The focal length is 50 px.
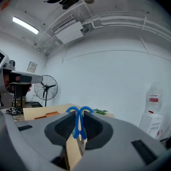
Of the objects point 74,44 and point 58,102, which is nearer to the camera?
point 58,102

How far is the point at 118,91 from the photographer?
2.754 feet

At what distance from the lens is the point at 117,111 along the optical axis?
0.777m

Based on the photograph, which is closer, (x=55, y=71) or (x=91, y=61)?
(x=91, y=61)

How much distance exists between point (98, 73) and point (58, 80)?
1283mm

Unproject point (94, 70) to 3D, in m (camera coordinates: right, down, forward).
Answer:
(0.200, -0.339, 1.101)

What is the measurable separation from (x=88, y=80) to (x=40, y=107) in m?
1.025

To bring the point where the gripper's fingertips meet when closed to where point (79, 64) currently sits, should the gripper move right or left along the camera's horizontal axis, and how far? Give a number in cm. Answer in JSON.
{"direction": "left", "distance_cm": 14.4}

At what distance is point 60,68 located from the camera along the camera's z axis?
162.2cm

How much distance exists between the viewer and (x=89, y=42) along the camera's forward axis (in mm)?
1331

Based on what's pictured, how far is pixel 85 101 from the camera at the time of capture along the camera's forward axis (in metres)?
1.050

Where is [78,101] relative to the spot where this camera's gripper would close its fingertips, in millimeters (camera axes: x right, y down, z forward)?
(-145, 312, 1014)

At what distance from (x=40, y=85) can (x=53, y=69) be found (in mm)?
975

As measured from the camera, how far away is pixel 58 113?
16.96 inches

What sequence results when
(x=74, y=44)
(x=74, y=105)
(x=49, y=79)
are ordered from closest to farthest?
(x=74, y=105), (x=49, y=79), (x=74, y=44)

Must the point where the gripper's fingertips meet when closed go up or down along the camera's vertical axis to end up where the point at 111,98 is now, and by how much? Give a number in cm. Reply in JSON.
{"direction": "down", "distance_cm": 17.8}

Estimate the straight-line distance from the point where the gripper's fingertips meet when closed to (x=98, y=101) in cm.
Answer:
92.5

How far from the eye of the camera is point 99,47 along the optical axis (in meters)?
1.159

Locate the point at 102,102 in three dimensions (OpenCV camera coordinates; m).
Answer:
(0.336, 0.318, 0.914)

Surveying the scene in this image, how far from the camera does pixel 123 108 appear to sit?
0.746 metres

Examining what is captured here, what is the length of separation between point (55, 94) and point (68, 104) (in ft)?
1.847

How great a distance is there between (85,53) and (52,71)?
4.913 ft

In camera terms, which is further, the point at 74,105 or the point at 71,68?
the point at 71,68

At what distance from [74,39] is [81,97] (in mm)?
2303

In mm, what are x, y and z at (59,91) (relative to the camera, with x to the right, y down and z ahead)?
(-814, 193, 1436)

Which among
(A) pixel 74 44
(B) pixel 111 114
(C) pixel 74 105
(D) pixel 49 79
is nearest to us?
(B) pixel 111 114

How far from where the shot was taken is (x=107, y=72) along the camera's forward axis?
0.979 metres
